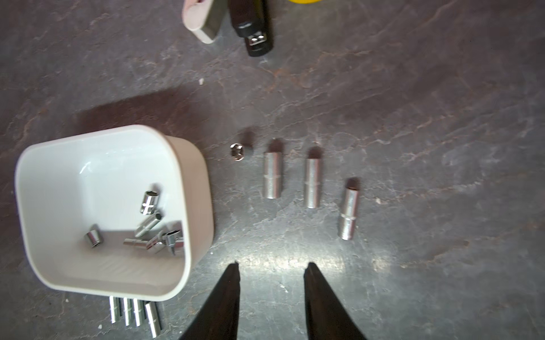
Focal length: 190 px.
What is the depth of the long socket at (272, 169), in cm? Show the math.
Actual span ≈ 4.5 cm
Edge pixels: (272, 152), (272, 198)
Span in pixels = 198 - 152 = 46 px
Depth = focal length * actual span / span in pixels = 190 * 4.5 / 46 = 18.6 cm
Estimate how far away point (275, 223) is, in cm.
22.1
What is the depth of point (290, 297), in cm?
22.3
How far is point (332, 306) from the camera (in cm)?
6.7
